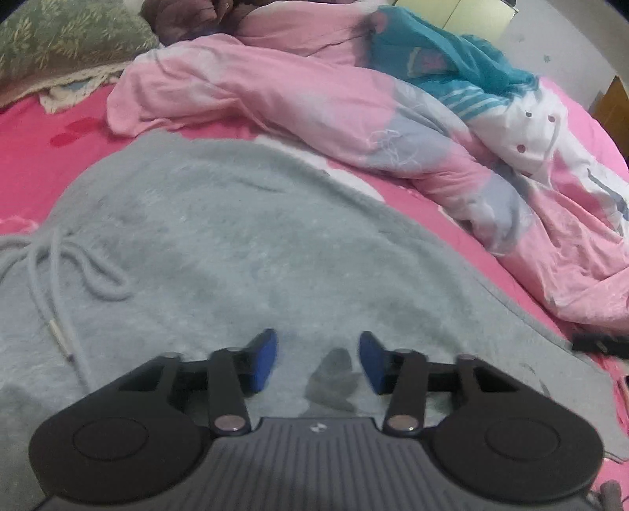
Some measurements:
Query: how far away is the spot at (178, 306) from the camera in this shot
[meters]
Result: 0.130m
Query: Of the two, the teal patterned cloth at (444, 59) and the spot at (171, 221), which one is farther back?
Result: the teal patterned cloth at (444, 59)
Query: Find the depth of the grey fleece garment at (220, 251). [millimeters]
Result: 168mm
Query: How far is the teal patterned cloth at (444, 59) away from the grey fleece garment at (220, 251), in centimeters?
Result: 61.3cm
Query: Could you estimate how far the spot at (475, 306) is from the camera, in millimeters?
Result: 281mm
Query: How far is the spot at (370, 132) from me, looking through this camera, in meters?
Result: 0.382m
